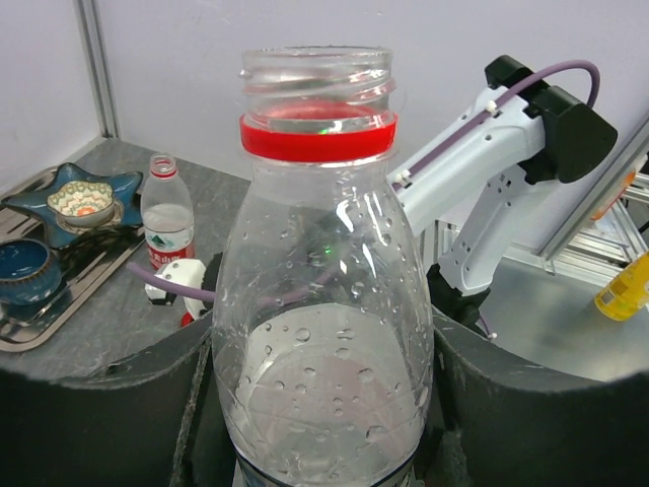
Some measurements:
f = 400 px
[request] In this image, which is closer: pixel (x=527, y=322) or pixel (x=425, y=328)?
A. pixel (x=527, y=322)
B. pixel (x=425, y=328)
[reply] B
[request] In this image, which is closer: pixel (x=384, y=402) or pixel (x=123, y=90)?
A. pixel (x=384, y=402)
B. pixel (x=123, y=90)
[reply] A
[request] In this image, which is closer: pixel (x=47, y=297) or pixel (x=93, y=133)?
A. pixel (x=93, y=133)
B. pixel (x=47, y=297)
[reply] B
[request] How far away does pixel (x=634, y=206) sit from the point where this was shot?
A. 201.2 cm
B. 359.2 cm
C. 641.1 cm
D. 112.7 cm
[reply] D
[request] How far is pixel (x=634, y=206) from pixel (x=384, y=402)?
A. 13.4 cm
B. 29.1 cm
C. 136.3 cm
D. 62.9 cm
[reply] C
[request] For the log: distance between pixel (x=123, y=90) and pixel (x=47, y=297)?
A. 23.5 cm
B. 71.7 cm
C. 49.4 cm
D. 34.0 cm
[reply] C
